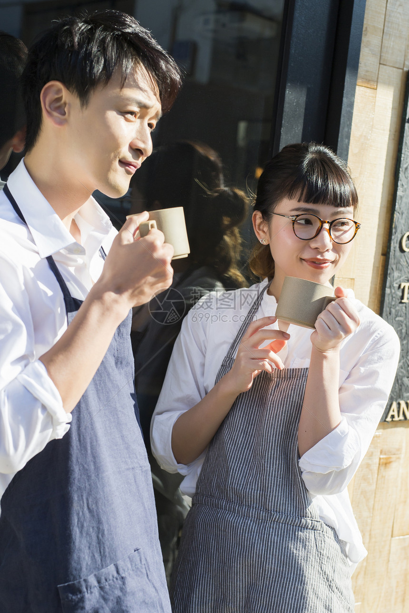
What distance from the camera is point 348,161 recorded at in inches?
63.2

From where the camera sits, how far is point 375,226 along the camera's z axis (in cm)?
168

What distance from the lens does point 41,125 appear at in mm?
892

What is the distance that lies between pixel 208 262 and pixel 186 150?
32cm

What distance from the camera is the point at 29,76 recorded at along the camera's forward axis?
3.07ft

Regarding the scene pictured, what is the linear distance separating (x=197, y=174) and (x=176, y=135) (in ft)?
0.41

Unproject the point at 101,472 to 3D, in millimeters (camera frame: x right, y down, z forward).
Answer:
(-165, 266, 835)

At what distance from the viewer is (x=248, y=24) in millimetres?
1494

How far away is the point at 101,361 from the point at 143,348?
0.68 meters

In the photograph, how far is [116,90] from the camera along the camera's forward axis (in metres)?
0.88

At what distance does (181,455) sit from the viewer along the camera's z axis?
1246 mm

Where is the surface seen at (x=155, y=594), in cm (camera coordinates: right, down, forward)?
(-8, 49, 88)

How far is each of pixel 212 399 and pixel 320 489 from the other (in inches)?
11.7

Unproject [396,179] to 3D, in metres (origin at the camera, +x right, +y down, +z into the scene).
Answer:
(0.62, -0.41, 1.68)

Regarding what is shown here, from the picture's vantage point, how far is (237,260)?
160 cm

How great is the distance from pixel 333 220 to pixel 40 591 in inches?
36.0

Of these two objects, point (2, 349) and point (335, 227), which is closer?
point (2, 349)

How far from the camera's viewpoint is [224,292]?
1.40 metres

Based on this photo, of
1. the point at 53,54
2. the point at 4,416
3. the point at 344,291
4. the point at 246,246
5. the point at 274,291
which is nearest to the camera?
the point at 4,416

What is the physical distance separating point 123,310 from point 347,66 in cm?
119

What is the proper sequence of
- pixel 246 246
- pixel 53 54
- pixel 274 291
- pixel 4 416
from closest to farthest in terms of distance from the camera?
1. pixel 4 416
2. pixel 53 54
3. pixel 274 291
4. pixel 246 246

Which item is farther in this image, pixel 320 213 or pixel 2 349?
pixel 320 213
